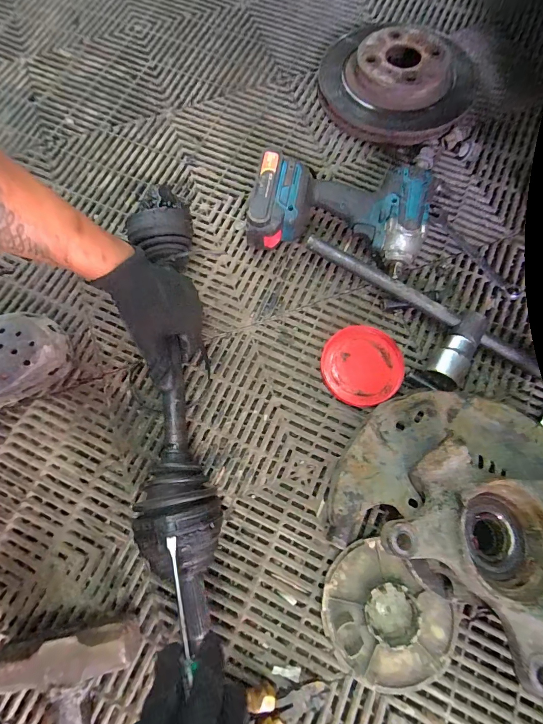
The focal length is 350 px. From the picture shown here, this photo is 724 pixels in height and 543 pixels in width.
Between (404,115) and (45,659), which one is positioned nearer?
(45,659)

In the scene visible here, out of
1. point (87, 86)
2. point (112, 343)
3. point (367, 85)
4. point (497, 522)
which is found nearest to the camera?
point (497, 522)

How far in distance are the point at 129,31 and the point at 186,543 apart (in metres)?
0.80

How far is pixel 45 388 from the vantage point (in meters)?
0.45

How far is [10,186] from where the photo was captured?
0.27 meters

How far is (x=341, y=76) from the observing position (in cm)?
54.7

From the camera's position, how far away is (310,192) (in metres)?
0.45

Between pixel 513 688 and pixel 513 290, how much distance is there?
446 mm

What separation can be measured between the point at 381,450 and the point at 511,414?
0.490 ft

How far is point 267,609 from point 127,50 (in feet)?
2.82

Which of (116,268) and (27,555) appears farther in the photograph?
(27,555)

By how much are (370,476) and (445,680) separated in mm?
231

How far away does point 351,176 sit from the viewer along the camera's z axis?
1.739 ft

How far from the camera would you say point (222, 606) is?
385 mm

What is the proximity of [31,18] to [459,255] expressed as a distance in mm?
819

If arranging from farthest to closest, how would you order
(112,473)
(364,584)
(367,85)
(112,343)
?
(367,85), (112,343), (112,473), (364,584)

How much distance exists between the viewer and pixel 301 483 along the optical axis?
0.42 metres

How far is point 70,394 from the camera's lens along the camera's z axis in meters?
0.45

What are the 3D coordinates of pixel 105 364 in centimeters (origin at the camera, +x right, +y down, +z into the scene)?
(-21.8, 0.4, 46.2)

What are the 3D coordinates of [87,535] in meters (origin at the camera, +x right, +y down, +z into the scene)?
(-0.211, 0.199, 0.405)

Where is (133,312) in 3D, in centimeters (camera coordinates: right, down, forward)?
(-14.3, -5.2, 36.5)

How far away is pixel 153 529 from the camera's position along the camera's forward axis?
326mm

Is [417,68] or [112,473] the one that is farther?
[417,68]
